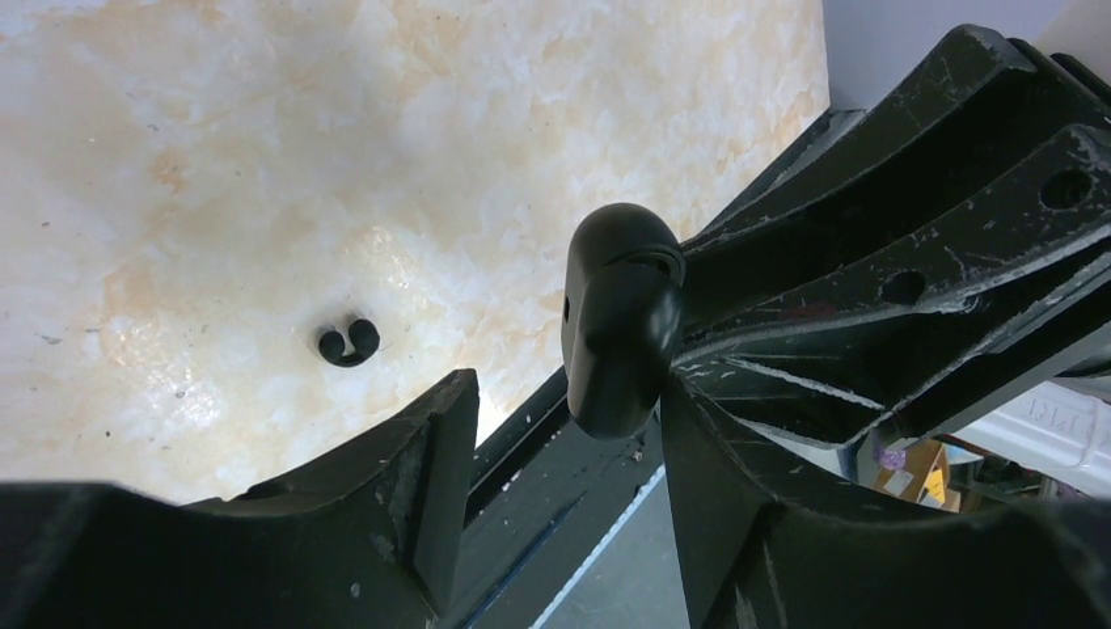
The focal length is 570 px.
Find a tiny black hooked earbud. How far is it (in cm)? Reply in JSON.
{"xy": [364, 333], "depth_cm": 26.6}
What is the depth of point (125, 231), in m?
0.21
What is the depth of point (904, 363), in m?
0.15
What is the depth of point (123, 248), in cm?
20.7
